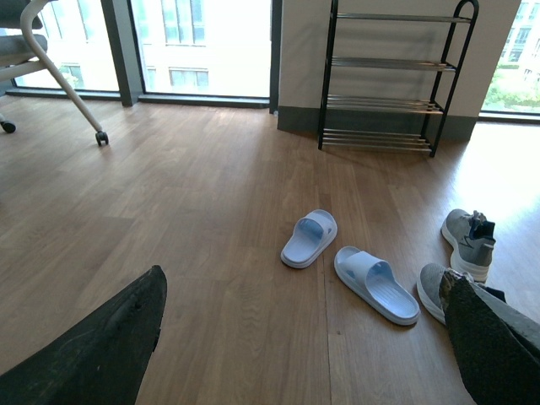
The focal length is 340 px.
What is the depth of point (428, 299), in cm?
70.3
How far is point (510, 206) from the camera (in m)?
1.031
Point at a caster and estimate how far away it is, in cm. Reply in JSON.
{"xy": [102, 137], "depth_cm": 149.6}
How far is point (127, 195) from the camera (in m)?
1.104
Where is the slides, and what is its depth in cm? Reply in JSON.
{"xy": [309, 238], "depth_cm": 85.4}
